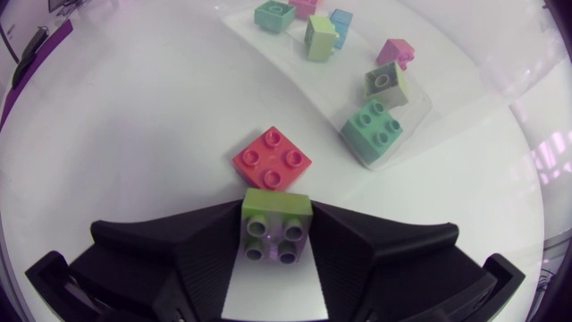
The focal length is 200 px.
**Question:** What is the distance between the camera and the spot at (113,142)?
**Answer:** The camera is separated from the spot at (113,142) by 4.8in.

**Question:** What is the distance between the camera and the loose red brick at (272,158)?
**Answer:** The camera is separated from the loose red brick at (272,158) by 4.3in.

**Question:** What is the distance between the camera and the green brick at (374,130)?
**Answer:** The camera is separated from the green brick at (374,130) by 4.7in.

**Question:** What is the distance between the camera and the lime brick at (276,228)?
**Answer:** The camera is separated from the lime brick at (276,228) by 4.3in.

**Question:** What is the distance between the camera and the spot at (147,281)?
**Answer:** The camera is separated from the spot at (147,281) by 1.5in.

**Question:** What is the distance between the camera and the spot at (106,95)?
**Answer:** The camera is separated from the spot at (106,95) by 5.5in.

